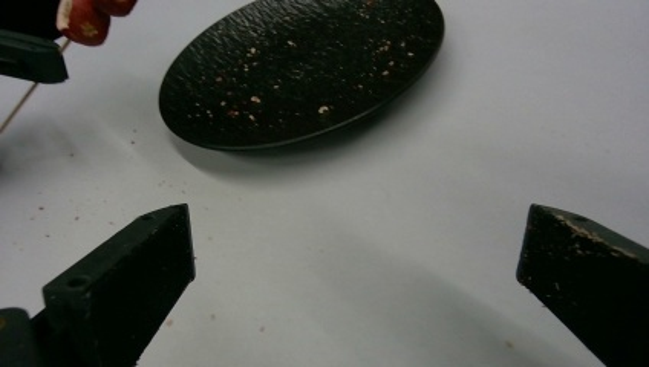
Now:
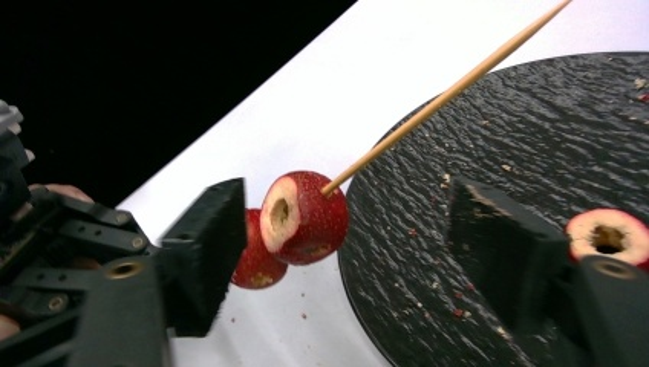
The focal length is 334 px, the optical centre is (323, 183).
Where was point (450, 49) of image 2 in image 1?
out of view
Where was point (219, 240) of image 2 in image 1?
on the gripper
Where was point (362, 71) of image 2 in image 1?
out of view
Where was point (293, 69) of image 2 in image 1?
out of view
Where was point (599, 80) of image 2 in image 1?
out of view
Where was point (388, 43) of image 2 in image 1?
out of view
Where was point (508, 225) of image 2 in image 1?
on the gripper
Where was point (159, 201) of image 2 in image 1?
out of view
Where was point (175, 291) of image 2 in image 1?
on the gripper
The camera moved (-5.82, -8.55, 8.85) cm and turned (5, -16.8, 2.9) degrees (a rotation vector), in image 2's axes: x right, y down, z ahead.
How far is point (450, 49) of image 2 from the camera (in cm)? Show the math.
In image 1: out of view, so can't triangulate
Depth ≈ 31.6 cm
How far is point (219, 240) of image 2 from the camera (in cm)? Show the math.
In image 1: it moves with the camera, so can't triangulate
Depth ≈ 7.9 cm
